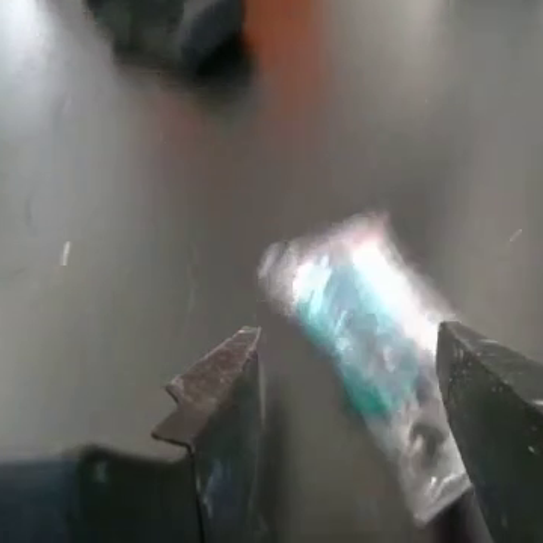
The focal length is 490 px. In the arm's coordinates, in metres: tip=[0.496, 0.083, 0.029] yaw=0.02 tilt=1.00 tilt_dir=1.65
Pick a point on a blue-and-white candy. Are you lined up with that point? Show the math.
Blue-and-white candy: at (367, 340)
Spot straight below the gripper: (350, 394)
Gap right in the image ≈ 0.005 m
Gap up in the image ≈ 0.015 m
Image right, in the arm's axes = (cos(yaw), sin(yaw)) = (cos(0.02), sin(0.02)) = (1.000, 0.020)
Image up, in the arm's axes = (-sin(yaw), cos(yaw)) = (-0.020, 1.000)
Move = gap right × image right + gap up × image up = 0.005 × (1.000, 0.020) + 0.015 × (-0.020, 1.000) = (0.005, 0.015) m
New position = tip + move = (0.496, 0.083) + (0.005, 0.015) = (0.501, 0.098) m
Distance to move = √(0.005² + 0.015²) = 0.016 m
Lined up (within 0.02 m)? 0.016 < 0.02, so yes
